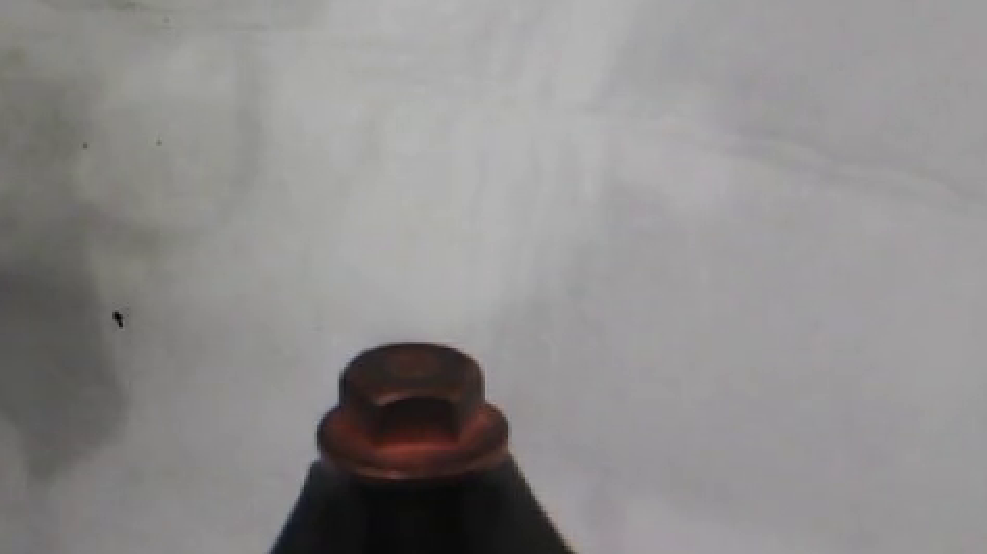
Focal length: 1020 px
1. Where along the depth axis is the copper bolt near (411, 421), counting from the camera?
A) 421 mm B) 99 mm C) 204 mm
B
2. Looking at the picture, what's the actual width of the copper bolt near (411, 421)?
18 mm
